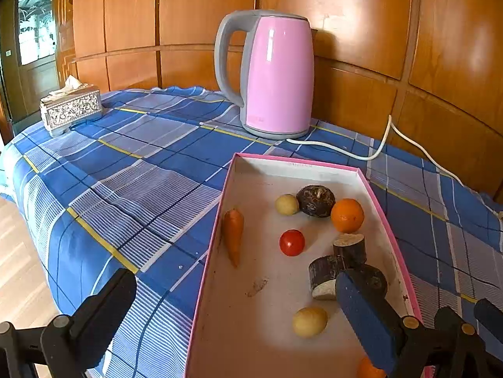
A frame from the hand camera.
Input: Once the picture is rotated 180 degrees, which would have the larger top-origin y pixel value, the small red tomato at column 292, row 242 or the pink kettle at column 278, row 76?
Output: the pink kettle
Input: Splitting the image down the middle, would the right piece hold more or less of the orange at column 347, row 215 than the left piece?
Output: more
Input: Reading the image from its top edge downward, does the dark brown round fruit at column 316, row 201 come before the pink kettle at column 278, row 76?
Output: no
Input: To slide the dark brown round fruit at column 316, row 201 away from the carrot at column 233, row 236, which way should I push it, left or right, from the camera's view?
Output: right
